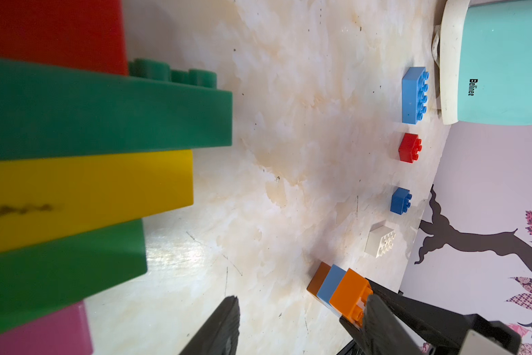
Operator question: is the blue brick @ column 413, row 82 to the gripper's left in this view? Answer in JSON.
Answer:
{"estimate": false}
Need the left-right offset of the orange brick @ column 352, row 293 wrt the fingertips. (in inches) Answer in JSON. Use signs: + is right.
Answer:
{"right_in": 1.7}
Determine if the end effector, advanced 15 inches along its pointing direction, would still be short of the blue brick @ column 413, row 82. Answer in JSON.
Answer:
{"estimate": false}
